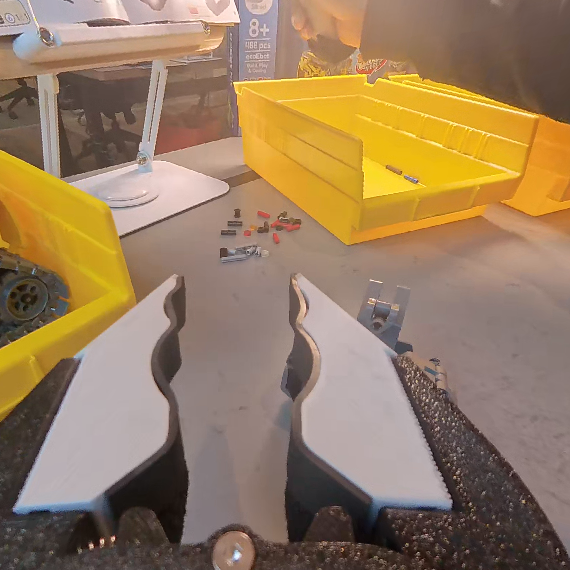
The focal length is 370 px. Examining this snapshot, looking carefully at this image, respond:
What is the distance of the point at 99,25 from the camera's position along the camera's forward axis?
0.313 m

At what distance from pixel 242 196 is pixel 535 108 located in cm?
29.5

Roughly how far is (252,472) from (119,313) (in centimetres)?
11.8

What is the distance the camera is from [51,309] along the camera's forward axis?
25.6cm

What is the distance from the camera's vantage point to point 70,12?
289mm

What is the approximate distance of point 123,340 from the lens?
9.4 centimetres

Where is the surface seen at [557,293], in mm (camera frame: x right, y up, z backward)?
(228, -10, -345)

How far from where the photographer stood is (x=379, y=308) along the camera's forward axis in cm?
21.6

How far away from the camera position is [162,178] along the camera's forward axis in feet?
1.625

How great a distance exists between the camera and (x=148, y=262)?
0.340 meters

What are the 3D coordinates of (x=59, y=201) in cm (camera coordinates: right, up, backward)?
(-13.9, 5.0, -22.0)

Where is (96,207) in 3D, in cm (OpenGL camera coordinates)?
(-10.3, 4.1, -19.7)

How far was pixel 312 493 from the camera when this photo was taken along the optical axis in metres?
0.071

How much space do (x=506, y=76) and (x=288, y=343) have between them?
0.303 metres

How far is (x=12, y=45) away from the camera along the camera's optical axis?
0.264m

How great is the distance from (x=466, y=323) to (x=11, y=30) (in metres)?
0.394
